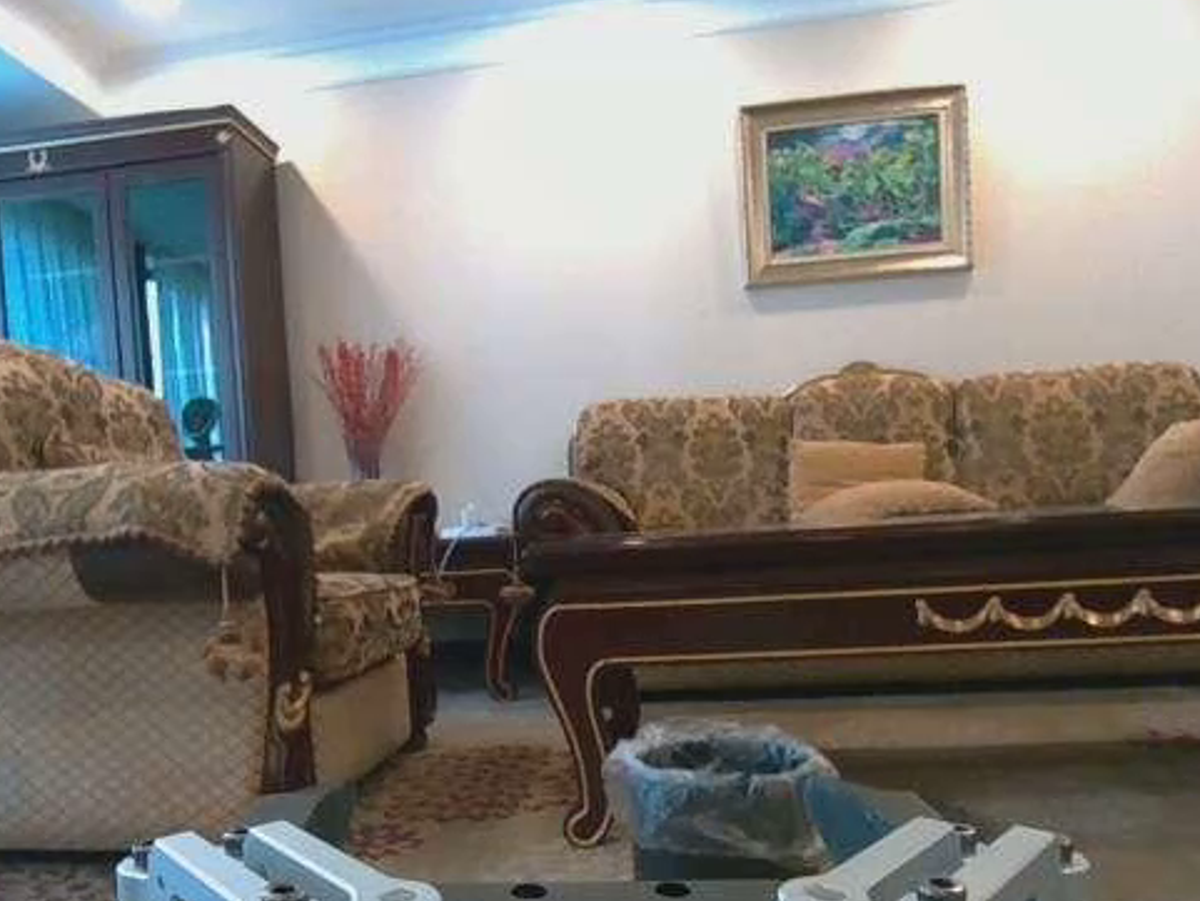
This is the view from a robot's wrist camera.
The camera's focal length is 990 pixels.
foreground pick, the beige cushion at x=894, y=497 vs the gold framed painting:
The beige cushion.
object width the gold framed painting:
77 cm.
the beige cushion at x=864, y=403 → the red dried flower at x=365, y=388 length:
184 cm.
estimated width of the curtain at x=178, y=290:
24 cm.
